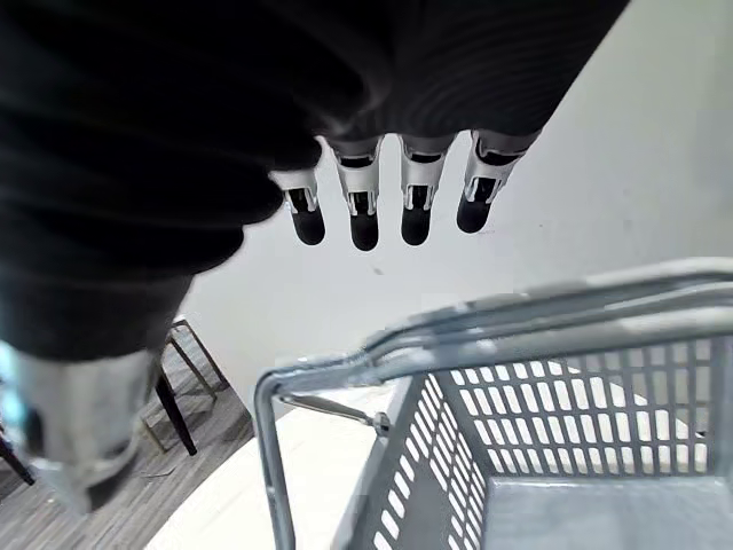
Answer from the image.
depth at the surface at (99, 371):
7 cm
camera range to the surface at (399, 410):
27 cm
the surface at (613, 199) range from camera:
43 cm
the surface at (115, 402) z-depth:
8 cm
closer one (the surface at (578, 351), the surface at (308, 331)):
the surface at (578, 351)
